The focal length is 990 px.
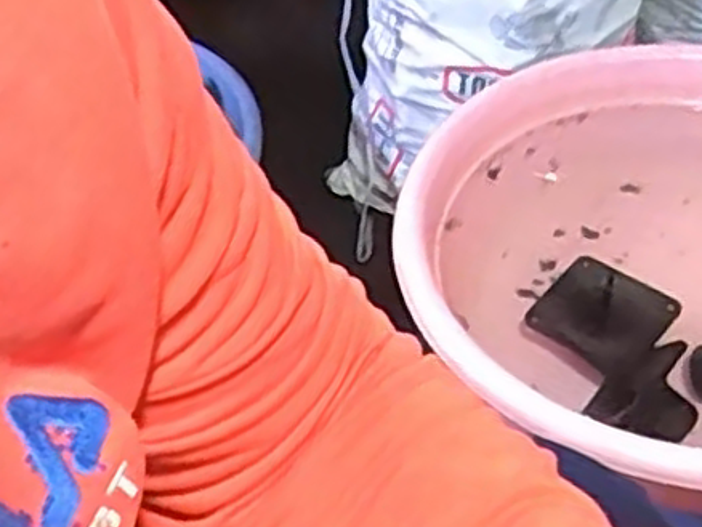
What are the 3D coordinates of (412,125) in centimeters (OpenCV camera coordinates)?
(8.9, -19.8, 142.7)

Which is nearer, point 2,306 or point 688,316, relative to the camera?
point 2,306

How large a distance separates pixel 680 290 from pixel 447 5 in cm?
62.3

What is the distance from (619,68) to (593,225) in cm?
14.7

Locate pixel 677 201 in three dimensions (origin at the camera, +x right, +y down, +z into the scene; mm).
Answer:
(282, -54, 861)

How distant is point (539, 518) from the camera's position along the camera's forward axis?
0.29 m

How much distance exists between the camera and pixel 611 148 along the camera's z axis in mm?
888

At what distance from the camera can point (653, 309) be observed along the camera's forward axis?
0.77 meters

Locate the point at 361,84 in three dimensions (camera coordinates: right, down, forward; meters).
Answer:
(0.015, -0.262, 1.447)

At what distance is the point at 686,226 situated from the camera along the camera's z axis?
2.805 feet

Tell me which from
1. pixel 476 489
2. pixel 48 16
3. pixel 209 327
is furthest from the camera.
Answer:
pixel 476 489

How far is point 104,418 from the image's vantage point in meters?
0.25

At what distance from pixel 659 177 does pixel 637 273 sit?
0.11 meters

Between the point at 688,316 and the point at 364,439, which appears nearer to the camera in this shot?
the point at 364,439

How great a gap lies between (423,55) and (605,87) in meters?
0.51

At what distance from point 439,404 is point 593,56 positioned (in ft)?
2.08

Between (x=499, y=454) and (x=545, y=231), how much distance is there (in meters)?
0.57

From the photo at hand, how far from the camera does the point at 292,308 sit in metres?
0.30

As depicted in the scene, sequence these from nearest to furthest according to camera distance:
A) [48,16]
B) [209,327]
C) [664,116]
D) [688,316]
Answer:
[48,16], [209,327], [688,316], [664,116]

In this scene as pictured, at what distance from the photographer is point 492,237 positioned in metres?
0.86

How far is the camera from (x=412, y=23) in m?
1.34

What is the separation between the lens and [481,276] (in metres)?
0.85
